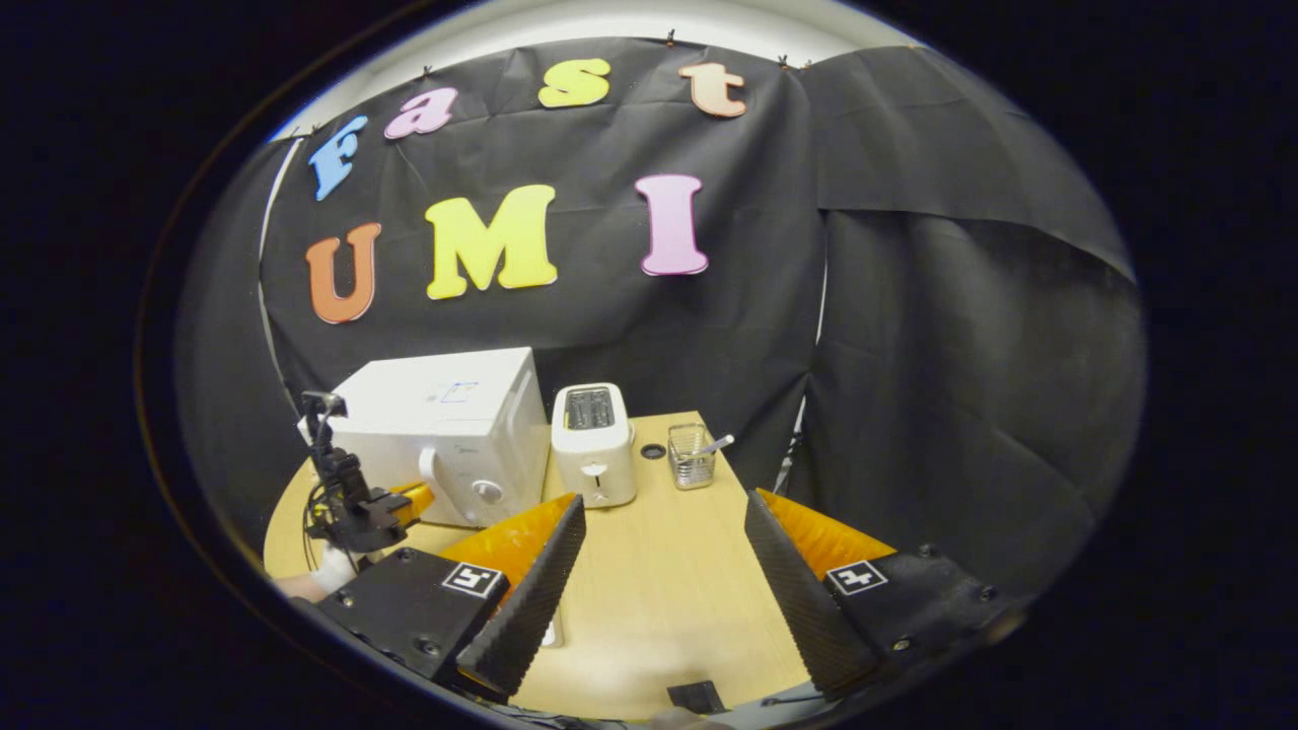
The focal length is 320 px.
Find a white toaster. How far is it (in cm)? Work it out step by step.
Location: (592, 432)
Opposite edges: (552, 447), (631, 444)
Span in the image = sqrt((631 - 552)^2 + (447 - 444)^2) = 79 px
True span ≈ 12.5 cm
Distance = focal length * true span / span in the image = 320 * 12.5 / 79 = 50.6 cm
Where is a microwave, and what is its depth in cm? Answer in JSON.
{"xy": [443, 427], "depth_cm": 35.4}
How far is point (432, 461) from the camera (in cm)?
34.5
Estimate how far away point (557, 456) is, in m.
0.49
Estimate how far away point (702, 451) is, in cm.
56.8
